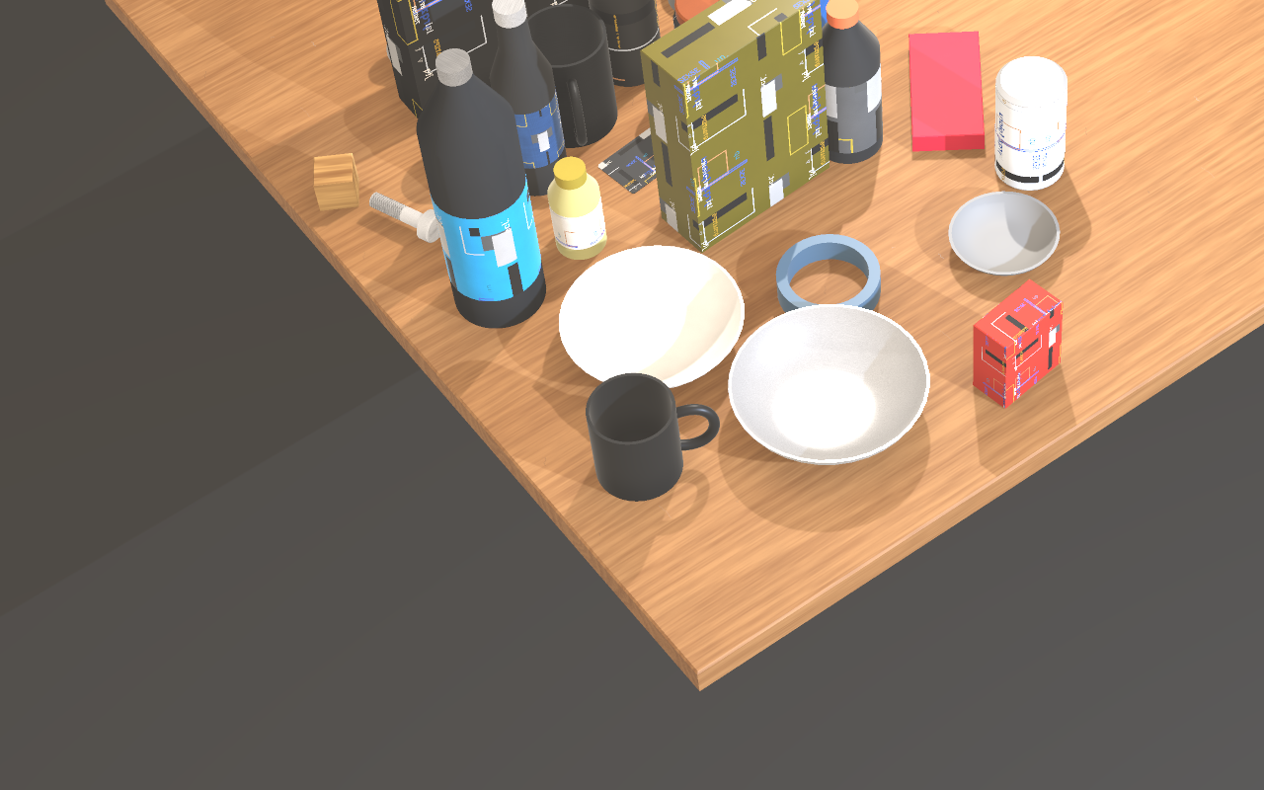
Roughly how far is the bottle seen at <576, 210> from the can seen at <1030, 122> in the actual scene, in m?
0.43
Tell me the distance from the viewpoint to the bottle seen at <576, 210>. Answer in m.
2.59
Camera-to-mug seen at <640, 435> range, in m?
2.50
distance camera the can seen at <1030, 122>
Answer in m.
2.56
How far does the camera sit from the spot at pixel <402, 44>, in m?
2.69
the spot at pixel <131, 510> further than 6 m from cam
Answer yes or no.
no
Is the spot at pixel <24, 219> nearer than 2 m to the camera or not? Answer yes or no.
no
